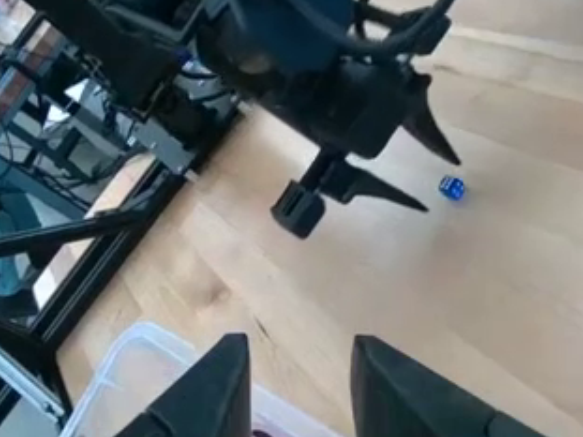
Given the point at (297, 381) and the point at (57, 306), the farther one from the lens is the point at (57, 306).
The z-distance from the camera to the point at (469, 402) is 0.079 m.
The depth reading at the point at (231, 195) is 0.695 m.
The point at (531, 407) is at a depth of 0.365 m.
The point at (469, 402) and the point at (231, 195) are 0.624 m apart.
